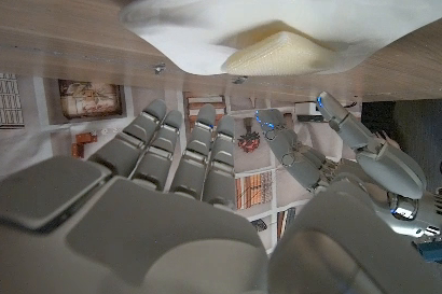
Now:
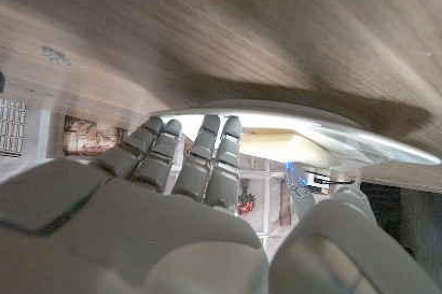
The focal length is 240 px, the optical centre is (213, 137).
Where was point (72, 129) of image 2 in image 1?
[68, 93]
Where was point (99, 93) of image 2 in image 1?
[85, 29]
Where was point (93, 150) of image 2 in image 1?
[93, 110]
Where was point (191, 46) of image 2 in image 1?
out of view
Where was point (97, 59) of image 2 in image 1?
out of view
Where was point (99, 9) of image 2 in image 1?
out of view
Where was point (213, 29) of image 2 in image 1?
out of view
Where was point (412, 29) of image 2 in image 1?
out of view
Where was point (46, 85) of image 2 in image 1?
[30, 33]
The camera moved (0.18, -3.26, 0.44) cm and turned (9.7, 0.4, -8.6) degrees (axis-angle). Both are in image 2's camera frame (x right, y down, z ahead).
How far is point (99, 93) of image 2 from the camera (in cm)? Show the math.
Match in image 1: (85, 29)
Lens distortion: small, but non-square pixels can throw off triangulation
Depth by eye ≈ 24.5 cm
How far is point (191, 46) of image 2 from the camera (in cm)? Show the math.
Match in image 1: out of view, so can't triangulate
Depth by eye ≈ 10.9 cm
